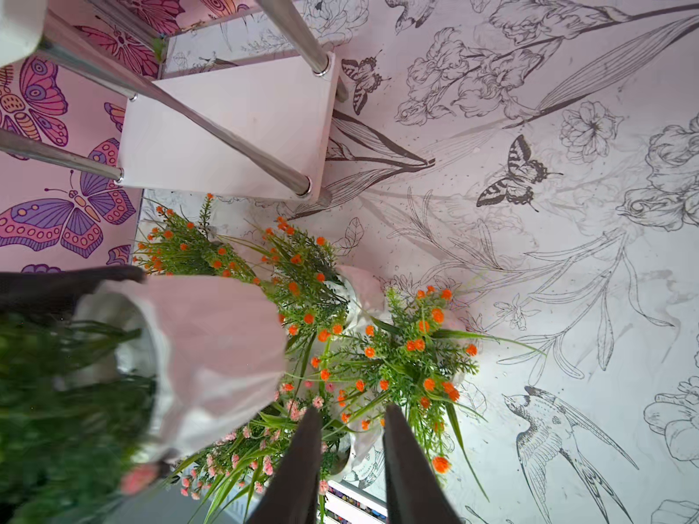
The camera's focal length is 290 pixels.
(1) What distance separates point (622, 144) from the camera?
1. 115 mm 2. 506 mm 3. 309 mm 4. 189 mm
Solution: 3. 309 mm
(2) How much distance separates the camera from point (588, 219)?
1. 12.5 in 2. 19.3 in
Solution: 1. 12.5 in
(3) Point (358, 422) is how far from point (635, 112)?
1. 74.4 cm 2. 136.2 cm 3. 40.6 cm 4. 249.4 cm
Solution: 3. 40.6 cm
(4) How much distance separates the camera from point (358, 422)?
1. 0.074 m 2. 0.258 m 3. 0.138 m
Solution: 2. 0.258 m
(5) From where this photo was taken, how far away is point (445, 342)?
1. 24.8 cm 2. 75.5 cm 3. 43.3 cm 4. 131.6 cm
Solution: 1. 24.8 cm
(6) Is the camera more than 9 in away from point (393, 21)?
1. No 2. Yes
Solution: 2. Yes
